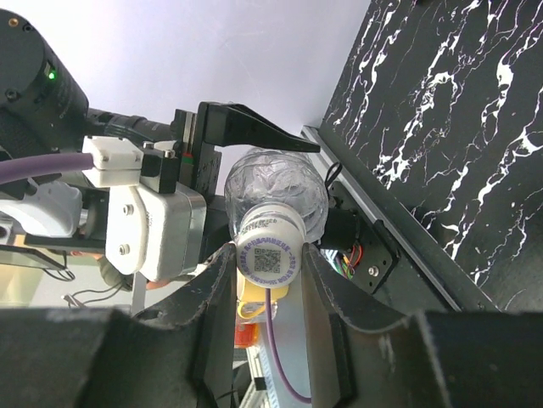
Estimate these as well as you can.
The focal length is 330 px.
For pixel (335, 322) and pixel (336, 54), whose distance to the camera is larger?
Answer: pixel (336, 54)
For pixel (254, 70) and pixel (210, 370), whose distance to the camera is larger?
Answer: pixel (254, 70)
For pixel (187, 290) and pixel (64, 236), whose distance to the camera is larger?
Answer: pixel (64, 236)
what is distance between pixel (335, 322) and pixel (210, 370)
Measure in cm. Just the number.
Answer: 2.6
Is distance camera to pixel (112, 20) smaller than 100 centimetres?
Answer: yes
